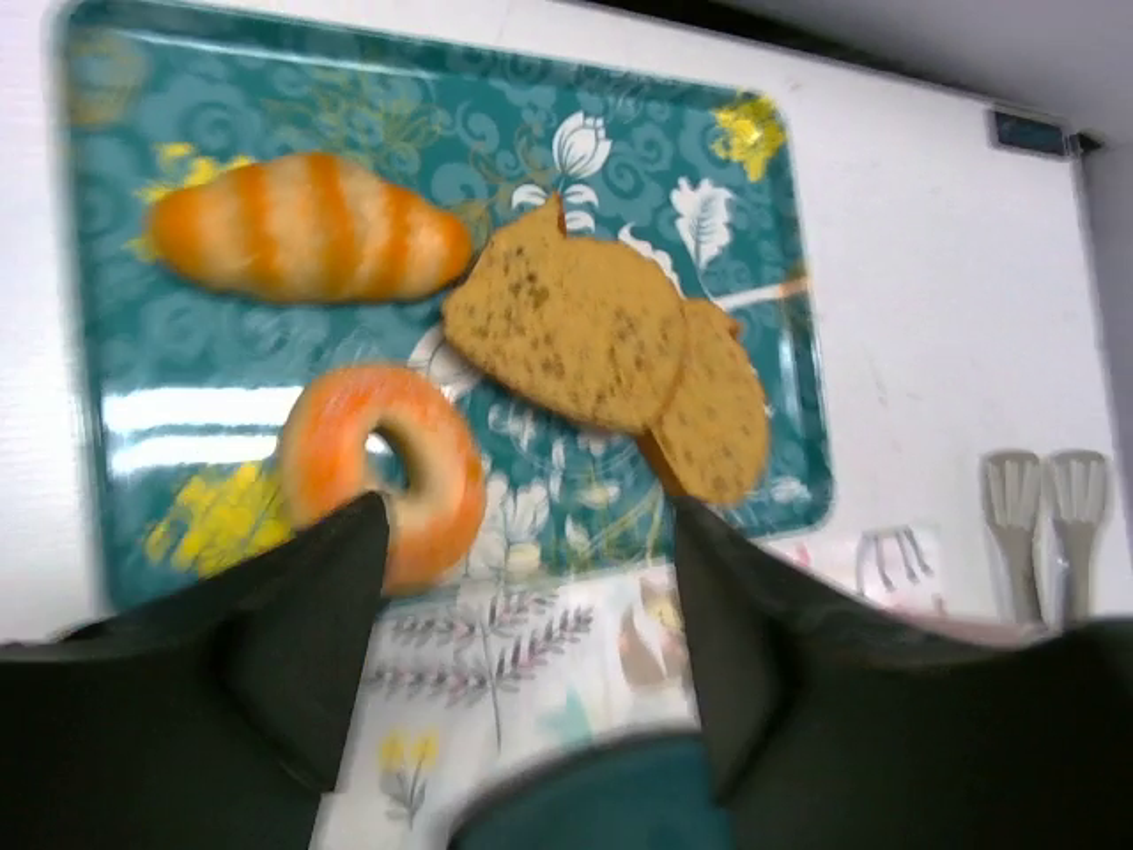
Along its longest axis, the croissant at x=301, y=222 measures 12.9 centimetres.
Edge to edge, the croissant at x=301, y=222 spans 6.1 centimetres.
As far as I can tell, the teal tray at x=107, y=355 is 27.4 centimetres from the camera.
